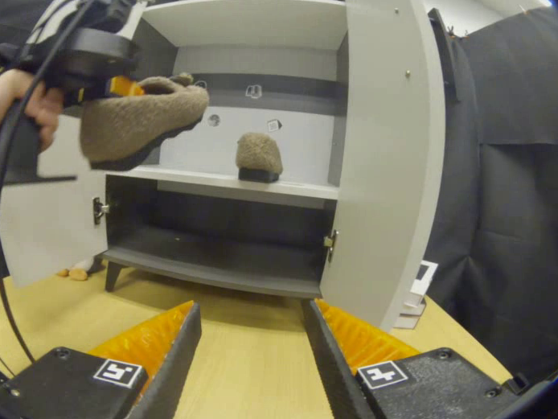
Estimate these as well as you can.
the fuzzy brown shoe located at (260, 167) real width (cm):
6.9
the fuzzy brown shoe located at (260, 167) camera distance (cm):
39.8
